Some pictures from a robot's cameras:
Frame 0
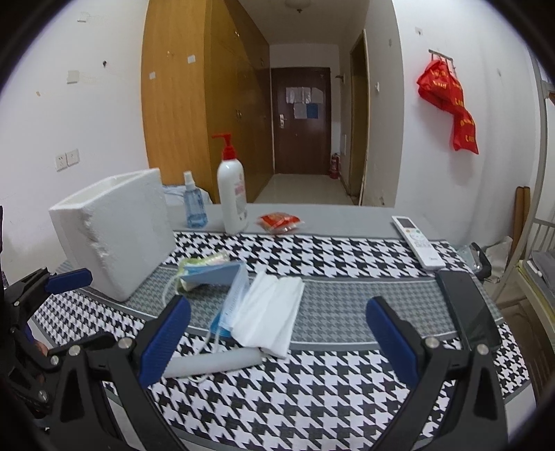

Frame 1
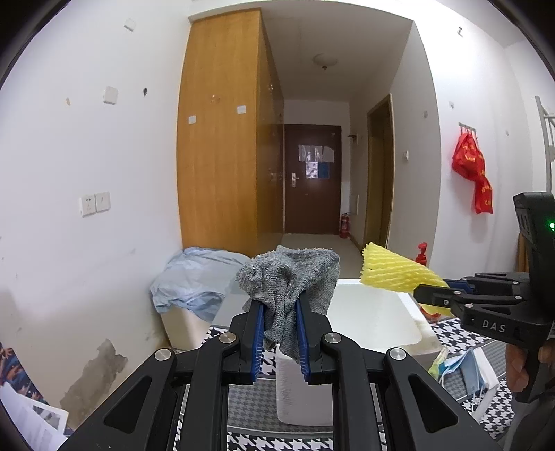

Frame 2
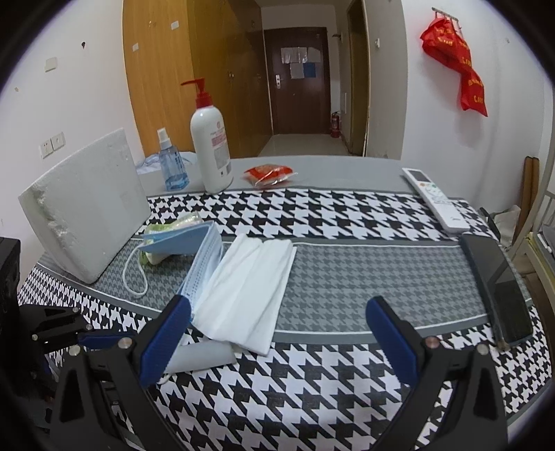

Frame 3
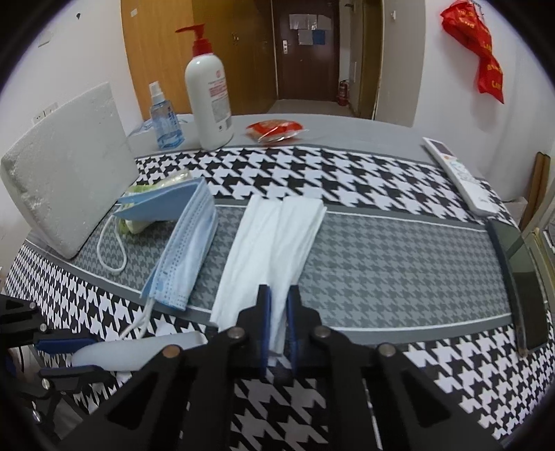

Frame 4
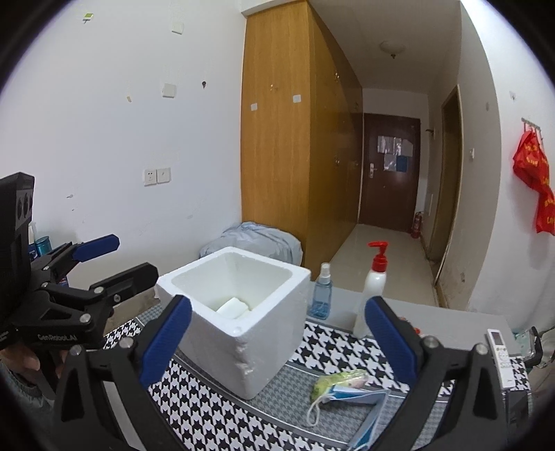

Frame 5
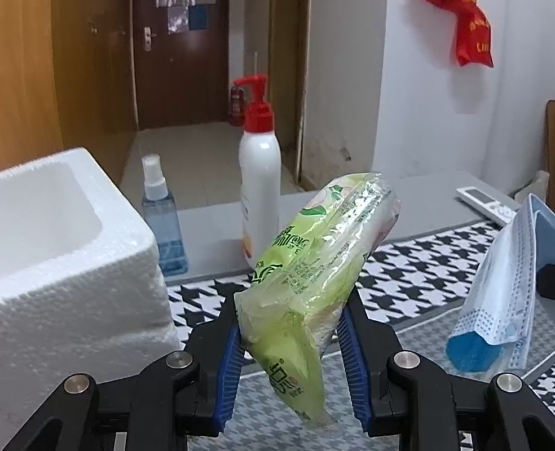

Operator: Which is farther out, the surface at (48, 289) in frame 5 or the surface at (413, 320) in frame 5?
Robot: the surface at (413, 320) in frame 5
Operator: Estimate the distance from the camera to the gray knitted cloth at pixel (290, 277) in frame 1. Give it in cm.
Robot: 11.4 centimeters
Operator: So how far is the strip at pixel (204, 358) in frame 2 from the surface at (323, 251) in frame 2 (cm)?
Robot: 15.8 centimeters
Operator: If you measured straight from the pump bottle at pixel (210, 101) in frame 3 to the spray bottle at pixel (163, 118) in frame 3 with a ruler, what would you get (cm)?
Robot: 11.5 centimeters
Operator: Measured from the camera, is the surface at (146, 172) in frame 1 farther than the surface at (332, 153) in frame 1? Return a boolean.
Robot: false
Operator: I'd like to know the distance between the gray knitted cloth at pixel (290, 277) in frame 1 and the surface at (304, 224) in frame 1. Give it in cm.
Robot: 389.6 centimeters
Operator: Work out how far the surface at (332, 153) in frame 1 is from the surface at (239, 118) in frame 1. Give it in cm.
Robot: 274.4 centimeters
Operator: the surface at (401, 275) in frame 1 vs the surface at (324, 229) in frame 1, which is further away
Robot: the surface at (324, 229) in frame 1
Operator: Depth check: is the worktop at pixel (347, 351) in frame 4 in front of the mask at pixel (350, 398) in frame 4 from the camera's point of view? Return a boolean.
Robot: false
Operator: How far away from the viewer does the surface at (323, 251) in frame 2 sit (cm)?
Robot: 22.7 centimeters
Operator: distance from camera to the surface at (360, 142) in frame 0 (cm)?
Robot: 238.5 centimeters
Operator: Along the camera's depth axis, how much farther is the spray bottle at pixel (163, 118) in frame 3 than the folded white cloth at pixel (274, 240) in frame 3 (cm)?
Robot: 12.9 centimeters
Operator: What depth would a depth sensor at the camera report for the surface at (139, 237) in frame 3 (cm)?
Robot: 18.2 centimeters
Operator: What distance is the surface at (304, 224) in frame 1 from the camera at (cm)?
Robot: 396.8 centimeters
